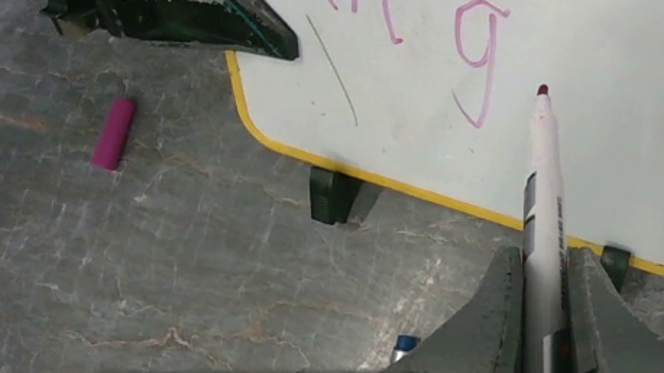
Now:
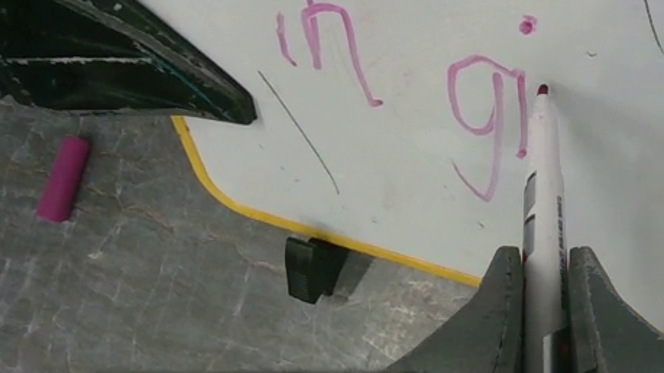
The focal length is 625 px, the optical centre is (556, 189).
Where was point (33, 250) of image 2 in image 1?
[86, 196]
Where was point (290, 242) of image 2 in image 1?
[314, 171]
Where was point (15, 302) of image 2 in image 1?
[70, 240]
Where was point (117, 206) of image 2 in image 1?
[159, 156]
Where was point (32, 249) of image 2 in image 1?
[85, 195]
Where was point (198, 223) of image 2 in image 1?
[230, 168]
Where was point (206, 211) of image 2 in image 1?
[236, 158]
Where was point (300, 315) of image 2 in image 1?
[318, 241]
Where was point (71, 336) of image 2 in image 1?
[120, 266]
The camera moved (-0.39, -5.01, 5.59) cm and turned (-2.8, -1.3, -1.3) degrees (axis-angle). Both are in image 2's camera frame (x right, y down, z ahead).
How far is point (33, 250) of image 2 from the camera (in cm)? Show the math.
Same point in image 1: (86, 196)
Lens distortion: too large to triangulate
Depth ~ 30.6 cm
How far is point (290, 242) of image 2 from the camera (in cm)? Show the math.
Same point in image 1: (314, 171)
Lens distortion: small
With the camera's turn undone = (314, 171) rotated by (2.8, 1.3, 1.3) degrees = (330, 135)
Parallax in y = 135 - 242 = -107 px
Pixels from centre = 135 - 189 = -54 px
Depth = (focal length * move down - pixels from centre * move ahead) / parallax = (625 * (-5.01) - (-54) * 5.59) / (-107) = (-3131.25 - (-301.86)) / (-107) = -2829.39 / (-107) = 26.4 cm
